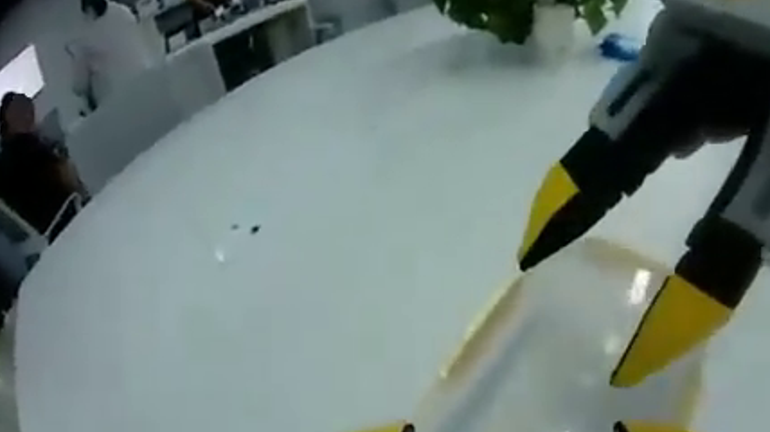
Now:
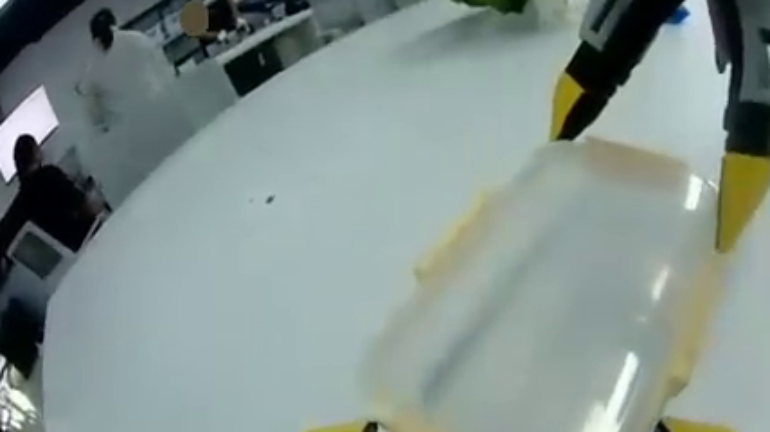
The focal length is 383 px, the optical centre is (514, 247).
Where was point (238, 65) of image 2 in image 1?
[227, 46]
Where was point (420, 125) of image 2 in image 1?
[412, 162]
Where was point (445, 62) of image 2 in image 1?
[440, 87]
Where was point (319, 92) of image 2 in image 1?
[308, 102]
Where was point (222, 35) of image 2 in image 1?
[219, 10]
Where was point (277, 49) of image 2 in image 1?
[269, 35]
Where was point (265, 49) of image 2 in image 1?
[256, 33]
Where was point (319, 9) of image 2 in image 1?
out of view
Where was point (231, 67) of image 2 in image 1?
[220, 48]
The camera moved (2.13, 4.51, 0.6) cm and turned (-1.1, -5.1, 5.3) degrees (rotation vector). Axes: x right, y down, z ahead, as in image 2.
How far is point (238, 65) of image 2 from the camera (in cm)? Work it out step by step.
Same point in image 1: (227, 46)
Lens distortion: too large to triangulate
Estimated depth ~ 228.9 cm
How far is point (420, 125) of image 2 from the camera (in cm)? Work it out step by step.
Same point in image 1: (412, 162)
Lens distortion: too large to triangulate
Estimated depth ~ 40.6 cm
